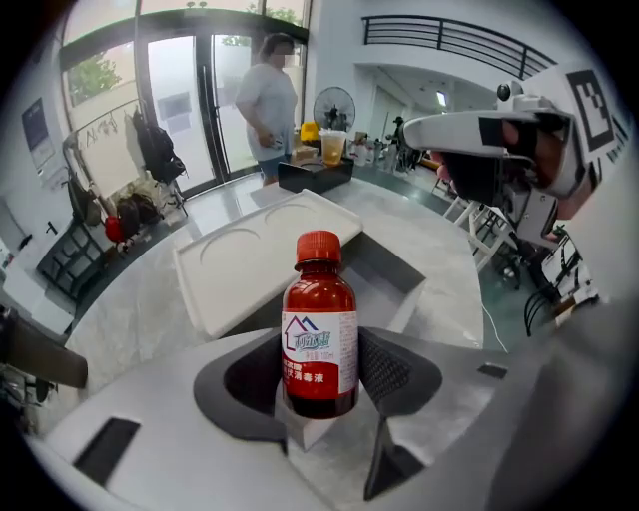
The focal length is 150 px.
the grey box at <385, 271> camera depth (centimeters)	23.2
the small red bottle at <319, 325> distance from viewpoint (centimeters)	6.3
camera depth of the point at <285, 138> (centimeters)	97.5
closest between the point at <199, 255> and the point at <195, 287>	point at <195, 287>
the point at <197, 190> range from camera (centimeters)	187.1
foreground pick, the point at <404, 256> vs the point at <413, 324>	point at <413, 324>
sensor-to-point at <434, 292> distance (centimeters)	22.9
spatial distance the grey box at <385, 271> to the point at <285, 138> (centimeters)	123.7
